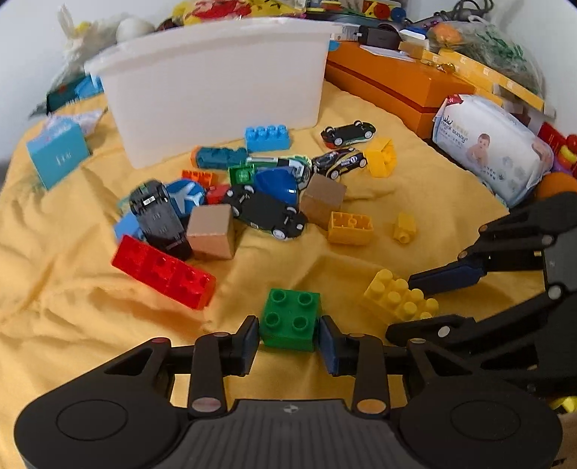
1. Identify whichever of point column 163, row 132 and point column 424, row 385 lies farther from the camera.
Point column 163, row 132
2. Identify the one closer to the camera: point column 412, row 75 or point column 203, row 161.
Point column 203, row 161
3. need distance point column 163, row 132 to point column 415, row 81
32.2 centimetres
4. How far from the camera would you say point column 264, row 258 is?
19.5 centimetres
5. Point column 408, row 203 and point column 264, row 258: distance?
14.2 centimetres
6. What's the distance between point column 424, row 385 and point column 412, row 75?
38.5 centimetres
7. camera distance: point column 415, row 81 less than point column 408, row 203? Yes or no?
No
